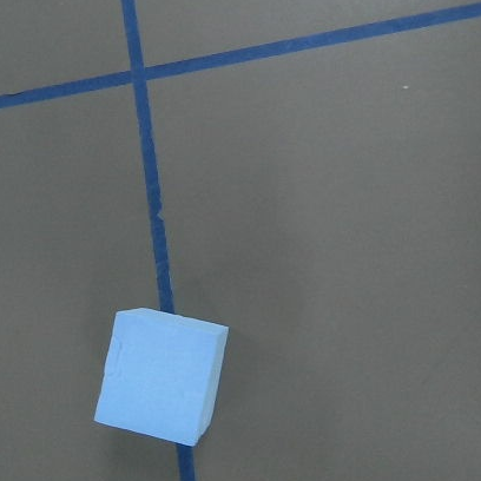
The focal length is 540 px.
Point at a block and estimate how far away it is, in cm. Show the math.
Location: (163, 368)
Endpoints: (149, 434), (174, 315)
Apparent size = sqrt((174 - 149)**2 + (434 - 315)**2) = 122 px
Real size ~ 6.5 cm
Distance = focal length * real size / apparent size = 540 * 6.5 / 122 = 28.8 cm
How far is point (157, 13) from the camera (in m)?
0.396
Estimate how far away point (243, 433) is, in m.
0.351
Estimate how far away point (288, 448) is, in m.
0.346
